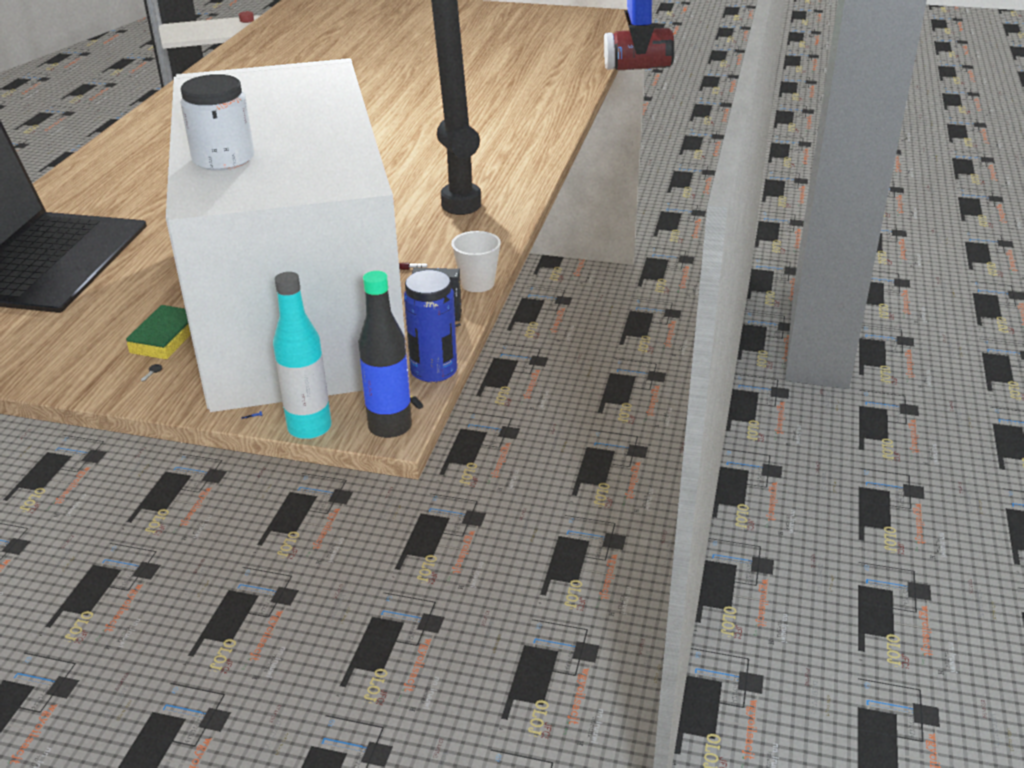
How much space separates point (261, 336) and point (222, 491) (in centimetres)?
117.1

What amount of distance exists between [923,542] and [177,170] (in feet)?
5.684

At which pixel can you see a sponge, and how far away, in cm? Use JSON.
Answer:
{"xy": [160, 333], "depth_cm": 165.6}

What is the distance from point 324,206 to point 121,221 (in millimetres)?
742

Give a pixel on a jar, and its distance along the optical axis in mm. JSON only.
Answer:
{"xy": [430, 326], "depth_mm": 1528}

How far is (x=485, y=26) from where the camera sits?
2857mm

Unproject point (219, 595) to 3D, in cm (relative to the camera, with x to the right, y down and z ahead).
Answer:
(-60.5, 43.7, 230.6)

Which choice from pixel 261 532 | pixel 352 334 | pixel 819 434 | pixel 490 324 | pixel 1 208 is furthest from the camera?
pixel 819 434

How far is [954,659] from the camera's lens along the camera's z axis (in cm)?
214.1

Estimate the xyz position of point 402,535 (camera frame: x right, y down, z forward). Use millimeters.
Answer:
(-240, 332, 2443)

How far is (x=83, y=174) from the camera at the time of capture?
2173 millimetres

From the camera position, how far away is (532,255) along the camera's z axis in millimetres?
3446

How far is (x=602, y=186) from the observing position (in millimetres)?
3267

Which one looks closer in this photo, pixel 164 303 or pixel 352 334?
pixel 352 334

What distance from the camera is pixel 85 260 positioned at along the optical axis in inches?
73.64

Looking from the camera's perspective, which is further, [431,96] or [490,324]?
[431,96]

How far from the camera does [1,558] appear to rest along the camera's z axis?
2.404 metres

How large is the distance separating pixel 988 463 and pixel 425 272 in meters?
1.666

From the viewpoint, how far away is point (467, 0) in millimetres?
3036
